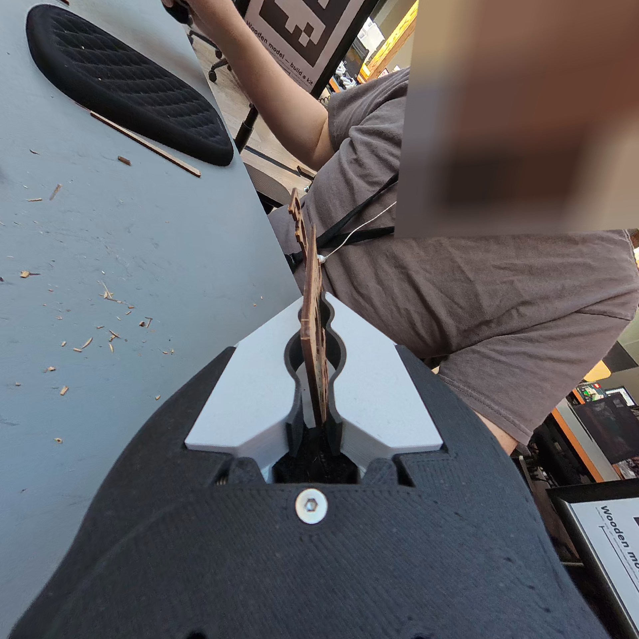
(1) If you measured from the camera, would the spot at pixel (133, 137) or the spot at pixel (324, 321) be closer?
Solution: the spot at pixel (324, 321)
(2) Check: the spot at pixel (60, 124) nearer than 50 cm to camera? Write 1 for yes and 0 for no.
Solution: 1
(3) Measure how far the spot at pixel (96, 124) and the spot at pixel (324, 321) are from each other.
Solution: 28.8 cm
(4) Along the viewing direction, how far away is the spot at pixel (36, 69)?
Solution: 22.2 cm
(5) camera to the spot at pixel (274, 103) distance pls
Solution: 44.0 cm
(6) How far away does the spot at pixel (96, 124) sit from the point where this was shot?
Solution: 23.7 cm
